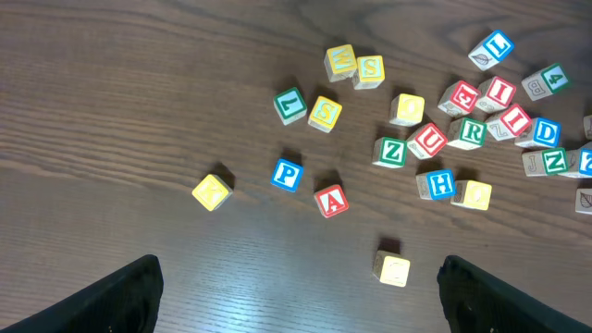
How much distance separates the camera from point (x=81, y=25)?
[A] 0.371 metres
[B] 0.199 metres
A
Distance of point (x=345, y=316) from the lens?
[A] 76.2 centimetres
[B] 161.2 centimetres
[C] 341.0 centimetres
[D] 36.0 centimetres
D
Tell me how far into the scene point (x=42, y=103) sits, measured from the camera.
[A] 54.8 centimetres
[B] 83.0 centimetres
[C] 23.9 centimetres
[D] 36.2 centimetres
D
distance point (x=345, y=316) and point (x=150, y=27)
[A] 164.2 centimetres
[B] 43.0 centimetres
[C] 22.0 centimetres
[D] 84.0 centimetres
B
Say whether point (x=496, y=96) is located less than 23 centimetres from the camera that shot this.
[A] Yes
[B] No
B
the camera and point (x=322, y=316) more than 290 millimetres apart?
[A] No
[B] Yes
B
